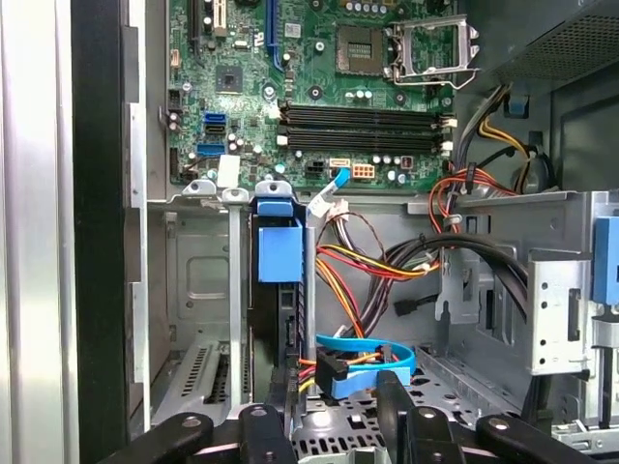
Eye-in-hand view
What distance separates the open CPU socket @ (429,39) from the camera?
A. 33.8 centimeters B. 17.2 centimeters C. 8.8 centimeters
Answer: A.
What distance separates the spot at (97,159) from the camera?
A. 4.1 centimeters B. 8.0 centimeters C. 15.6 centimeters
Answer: C.
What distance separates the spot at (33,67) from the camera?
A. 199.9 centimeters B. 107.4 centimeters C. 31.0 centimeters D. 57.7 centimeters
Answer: C.
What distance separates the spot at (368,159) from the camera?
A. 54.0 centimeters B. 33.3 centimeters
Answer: B.
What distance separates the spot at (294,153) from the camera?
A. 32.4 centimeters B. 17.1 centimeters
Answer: A.
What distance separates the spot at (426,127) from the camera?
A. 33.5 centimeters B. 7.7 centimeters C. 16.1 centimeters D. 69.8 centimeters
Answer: A.
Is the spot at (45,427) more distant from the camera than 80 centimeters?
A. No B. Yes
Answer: A.
